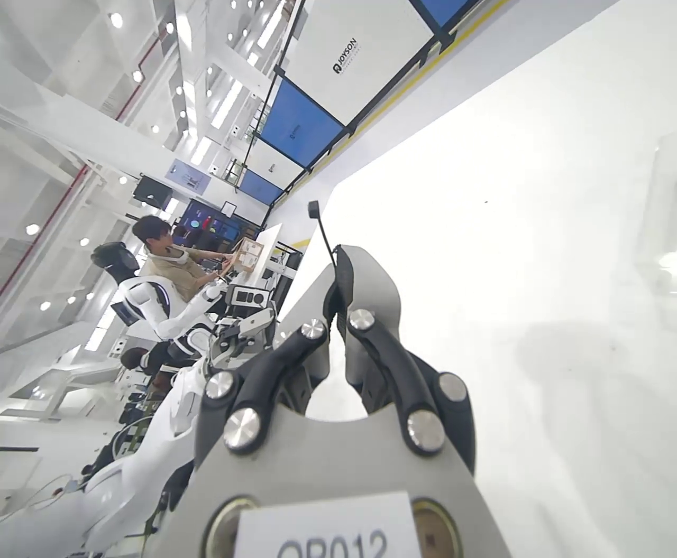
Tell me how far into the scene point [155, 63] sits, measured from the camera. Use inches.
about 149.7 inches

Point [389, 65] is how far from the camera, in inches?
about 80.1 inches

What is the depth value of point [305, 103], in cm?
about 257.7 centimetres

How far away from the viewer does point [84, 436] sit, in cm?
about 338.8 centimetres

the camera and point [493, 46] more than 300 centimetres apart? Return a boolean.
false

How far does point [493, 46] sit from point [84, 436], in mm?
about 6411 millimetres

